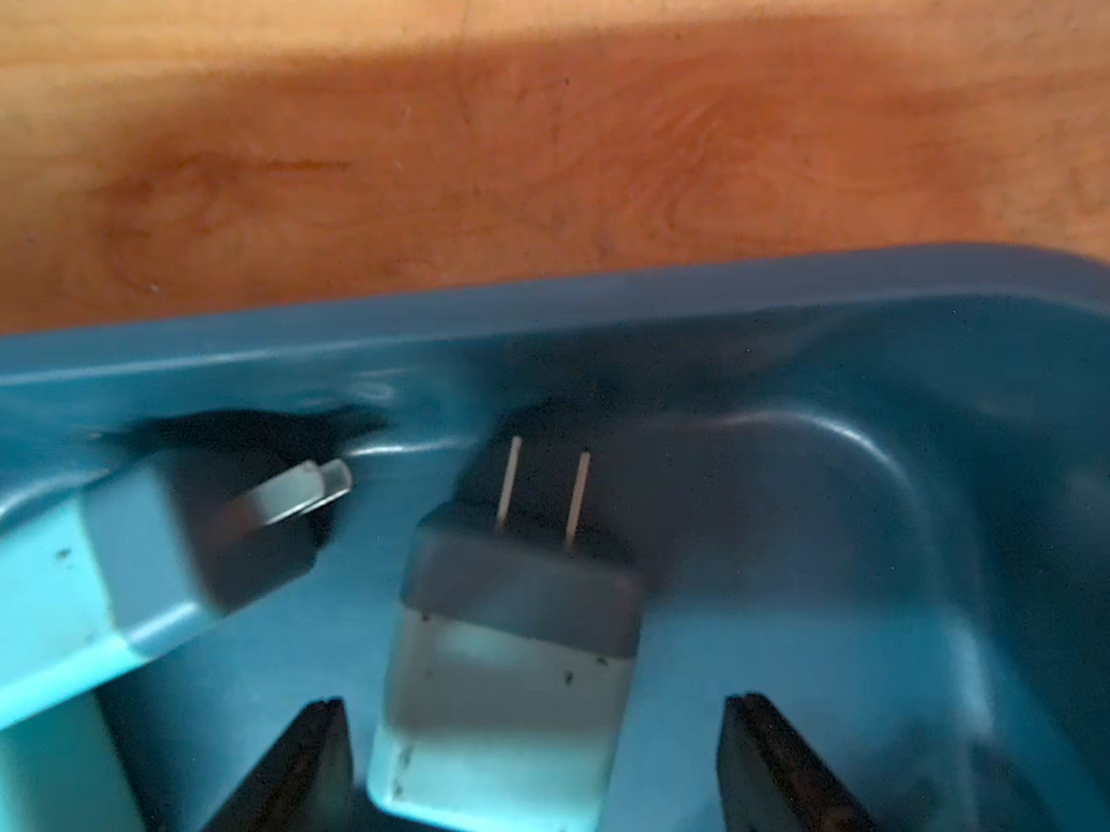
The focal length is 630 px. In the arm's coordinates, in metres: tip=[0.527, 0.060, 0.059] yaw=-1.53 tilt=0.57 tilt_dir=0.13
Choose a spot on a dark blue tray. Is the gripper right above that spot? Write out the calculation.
Dark blue tray: pixel (989, 510)
Going straight down, the gripper lands at: (539, 713)
Offset right in the picture ≈ 0.084 m
Offset up in the picture ≈ 0.029 m
Picture right, in the arm's axes = (cos(yaw), sin(yaw)) = (cos(-1.53), sin(-1.53)) = (0.041, -0.999)
Picture up, in the arm's axes = (-sin(yaw), cos(yaw)) = (0.999, 0.041)
Move = offset right · picture right + offset up · picture up = 0.084 · (0.041, -0.999) + 0.029 · (0.999, 0.041) = (0.032, -0.083) m
Goal = tip + move = (0.527, 0.060) + (0.032, -0.083) = (0.559, -0.023) m
Distance to move = √(0.032² + (-0.083)²) = 0.089 m
Lined up (within 0.02 m)? 0.089 ≥ 0.02, so no
